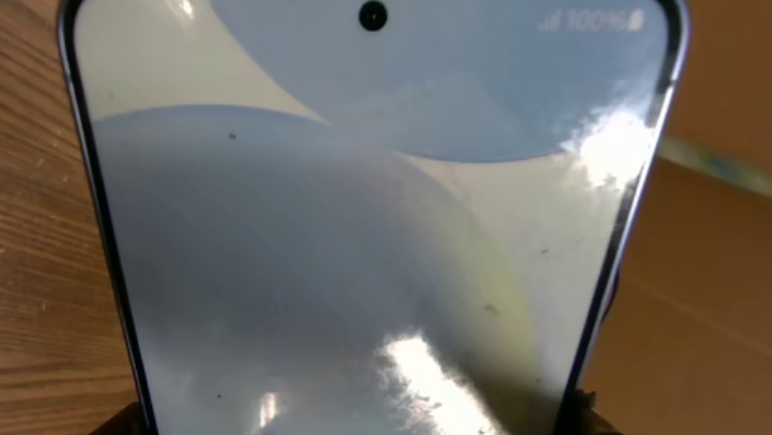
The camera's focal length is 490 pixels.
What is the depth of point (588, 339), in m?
0.076
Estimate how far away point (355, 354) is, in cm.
7.8
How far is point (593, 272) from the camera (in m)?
0.070
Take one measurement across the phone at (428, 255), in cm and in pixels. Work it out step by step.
Physical size ≈ 7.3 cm
Edge pixels: (107, 255), (618, 255)
Size in the image = 618 − 107 = 511 px
